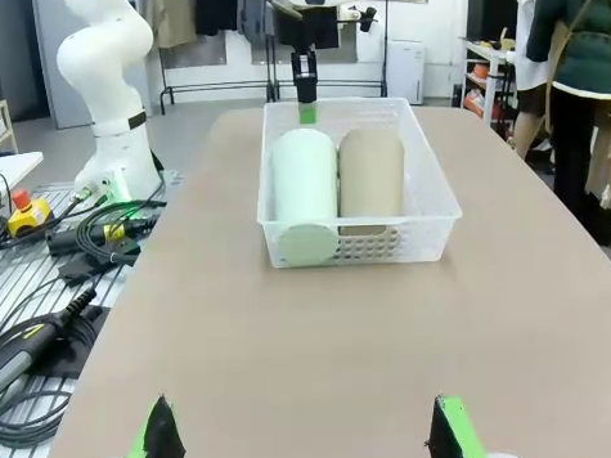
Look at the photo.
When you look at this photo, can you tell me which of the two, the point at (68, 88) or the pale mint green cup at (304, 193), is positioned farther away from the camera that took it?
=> The point at (68, 88).
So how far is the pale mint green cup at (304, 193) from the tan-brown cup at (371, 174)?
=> Roughly 0.085 meters.
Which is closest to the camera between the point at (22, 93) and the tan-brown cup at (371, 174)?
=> The tan-brown cup at (371, 174).
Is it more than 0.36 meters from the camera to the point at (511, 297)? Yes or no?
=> Yes.
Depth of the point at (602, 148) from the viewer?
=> Roughly 2.003 meters.
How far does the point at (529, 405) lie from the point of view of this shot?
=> Roughly 0.338 meters.
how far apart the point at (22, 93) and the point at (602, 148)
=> Roughly 5.136 meters.
